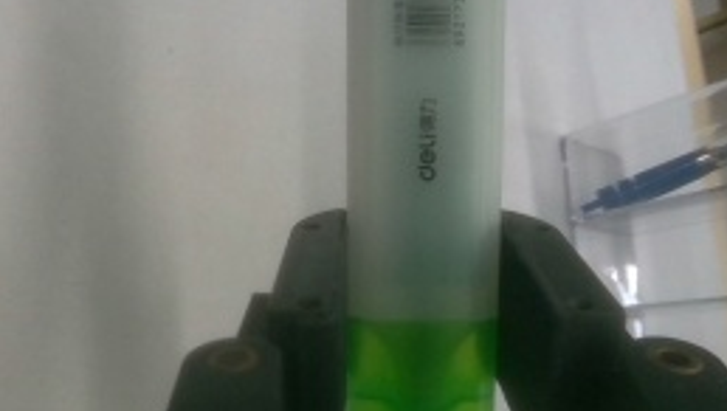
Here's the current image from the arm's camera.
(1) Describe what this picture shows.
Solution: A dark gripper holds a translucent deli-branded tube with a green lower end over a pale surface, with a blue pen in a clear organizer on the right.
(2) Less than 5.9 in from the camera: is that where the surface at (610, 159) is?
Solution: No.
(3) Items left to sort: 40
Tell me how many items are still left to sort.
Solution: There are 40 items left to sort.
(4) What is the distance between the camera and the spot at pixel (424, 164)?
Solution: 3.0 in.
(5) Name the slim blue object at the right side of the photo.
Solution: A pen
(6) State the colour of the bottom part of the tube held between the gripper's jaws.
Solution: Bright green
